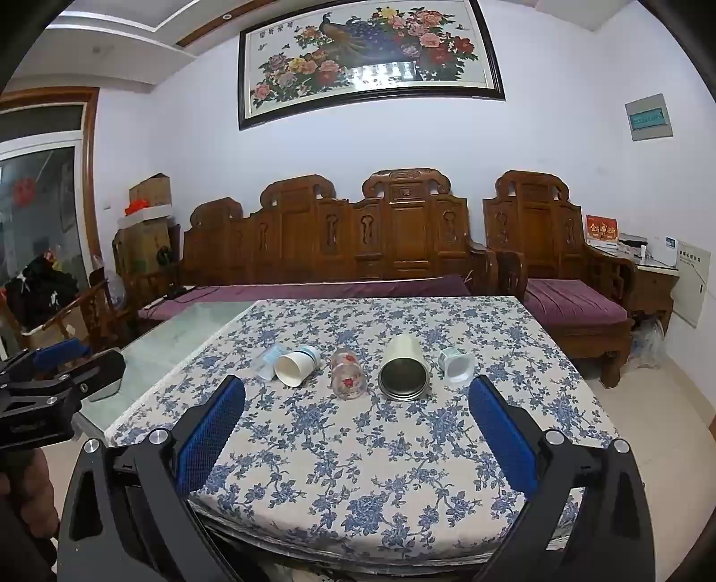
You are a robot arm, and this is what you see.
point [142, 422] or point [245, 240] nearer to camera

Point [142, 422]

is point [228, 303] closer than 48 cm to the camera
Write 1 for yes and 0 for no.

0

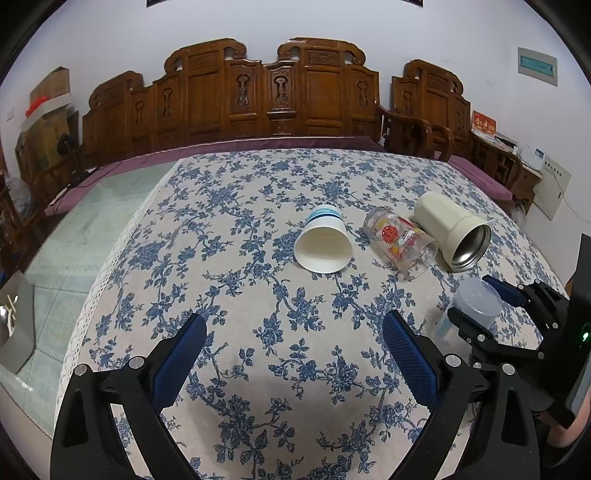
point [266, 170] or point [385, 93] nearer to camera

Point [266, 170]

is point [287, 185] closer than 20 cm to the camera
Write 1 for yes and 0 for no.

0

